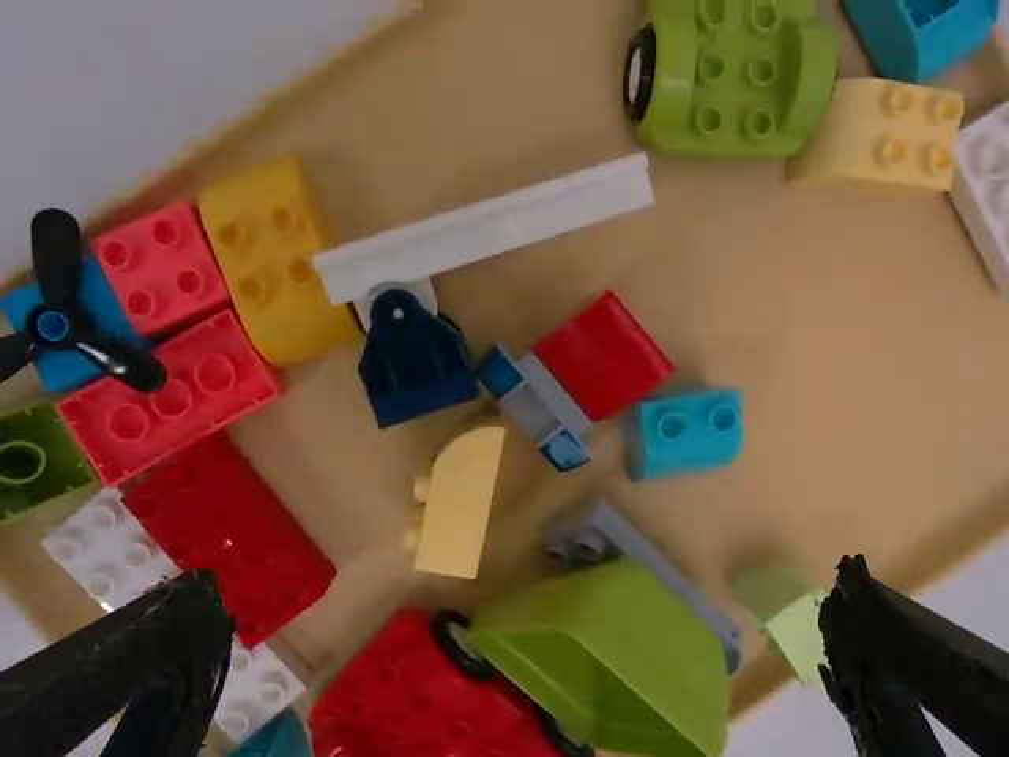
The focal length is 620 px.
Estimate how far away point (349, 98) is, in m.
0.205
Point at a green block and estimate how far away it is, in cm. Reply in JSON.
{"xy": [604, 647], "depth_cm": 15.9}
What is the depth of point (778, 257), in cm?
22.1
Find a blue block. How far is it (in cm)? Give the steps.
Pixel: (678, 434)
Endpoints: (625, 442), (741, 424)
Span in pixels = √((741 − 625)² + (442 − 424)²) = 117 px
Actual span ≈ 3.9 cm
Depth = focal length × actual span / span in pixels = 620 × 3.9 / 117 = 20.7 cm
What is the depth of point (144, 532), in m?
0.199
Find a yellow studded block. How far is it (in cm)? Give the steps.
Pixel: (264, 227)
Endpoints: (244, 174), (315, 357)
Span in pixels = √((315 − 244)² + (357 − 174)²) = 196 px
Actual span ≈ 6.1 cm
Depth = focal length × actual span / span in pixels = 620 × 6.1 / 196 = 19.3 cm
